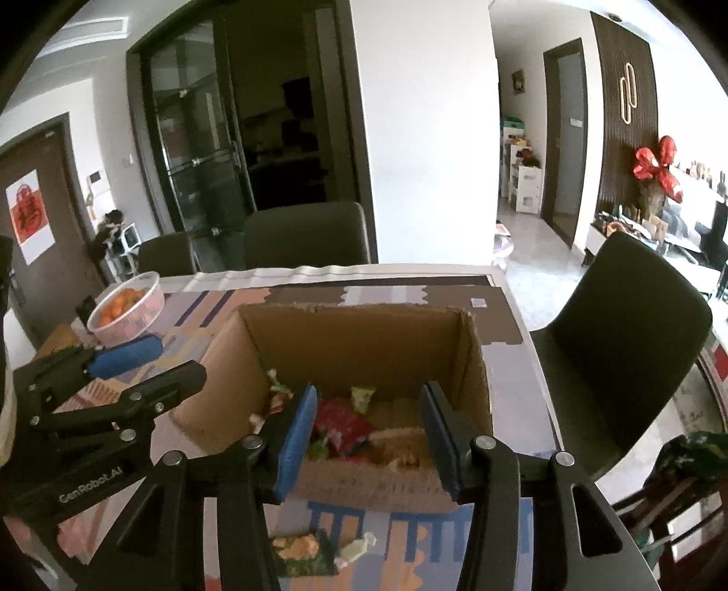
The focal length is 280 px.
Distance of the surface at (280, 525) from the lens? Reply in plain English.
The surface at (280, 525) sits about 9 inches away.

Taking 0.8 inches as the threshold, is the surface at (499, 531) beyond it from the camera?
yes

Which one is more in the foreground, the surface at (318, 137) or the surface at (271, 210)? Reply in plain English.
The surface at (271, 210).

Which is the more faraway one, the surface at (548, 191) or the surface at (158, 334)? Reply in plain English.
It's the surface at (548, 191).

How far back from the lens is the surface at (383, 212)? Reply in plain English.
Somewhere near 50 inches.

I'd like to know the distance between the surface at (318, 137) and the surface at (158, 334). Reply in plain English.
The distance is about 52 inches.

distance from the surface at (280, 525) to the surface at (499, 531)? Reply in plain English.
Around 11 inches, point to point.

